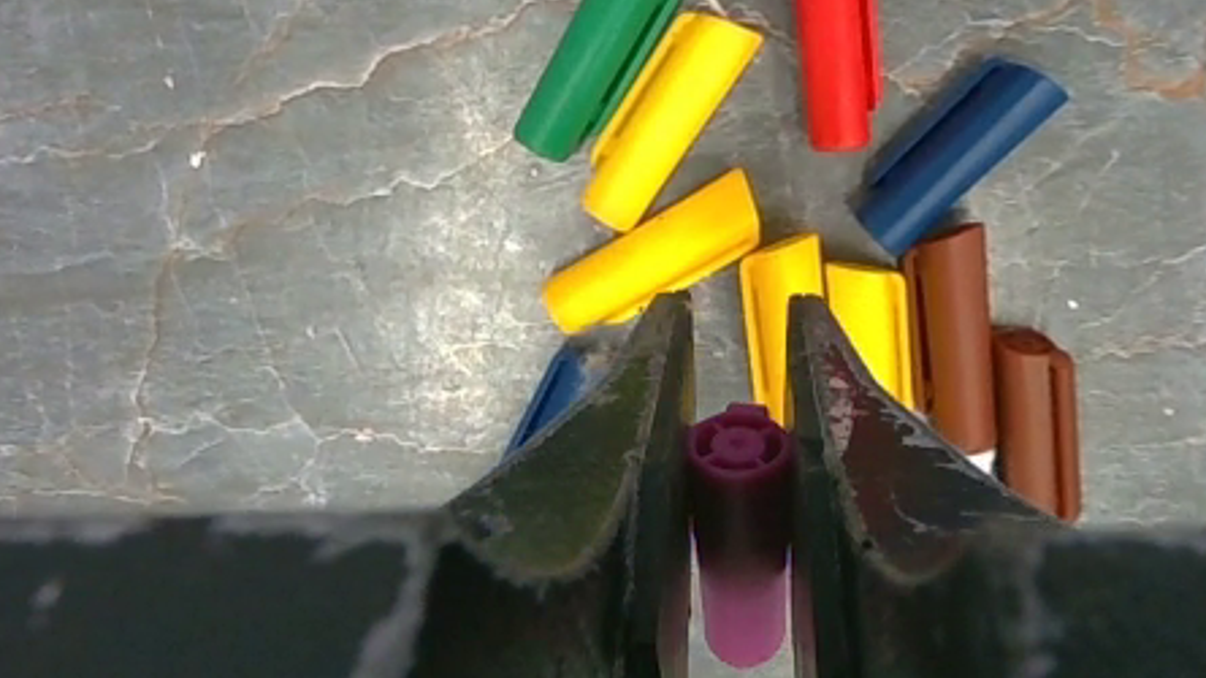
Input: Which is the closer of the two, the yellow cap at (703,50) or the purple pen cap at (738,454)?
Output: purple pen cap
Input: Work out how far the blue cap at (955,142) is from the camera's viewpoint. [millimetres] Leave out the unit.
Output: 185
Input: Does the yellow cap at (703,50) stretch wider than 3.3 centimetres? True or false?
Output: False
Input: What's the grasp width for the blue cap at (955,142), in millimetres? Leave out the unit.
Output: 16
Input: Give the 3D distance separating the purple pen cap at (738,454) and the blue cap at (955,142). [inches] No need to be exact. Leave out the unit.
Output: 3
